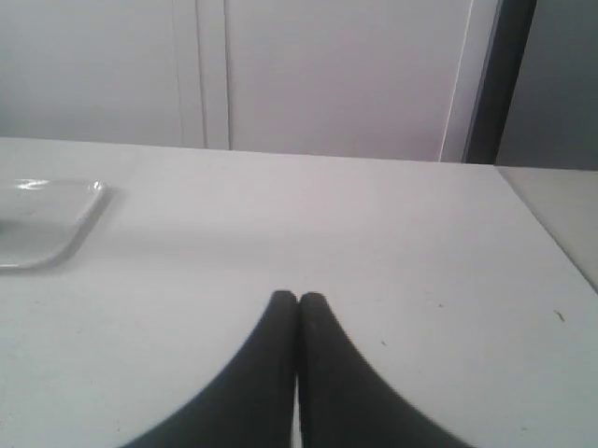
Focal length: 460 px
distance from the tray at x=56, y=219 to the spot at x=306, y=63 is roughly 72.5 centimetres
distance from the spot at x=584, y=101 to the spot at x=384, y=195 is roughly 63.2 centimetres
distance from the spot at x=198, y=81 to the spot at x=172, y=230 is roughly 67.3 centimetres
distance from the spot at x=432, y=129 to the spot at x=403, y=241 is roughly 72.7 centimetres
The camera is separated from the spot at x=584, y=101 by 96.9 centimetres.
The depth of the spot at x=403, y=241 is 51.3 centimetres.
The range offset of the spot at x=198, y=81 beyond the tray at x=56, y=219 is 57.2 centimetres.
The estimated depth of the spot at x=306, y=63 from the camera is 109.2 centimetres.
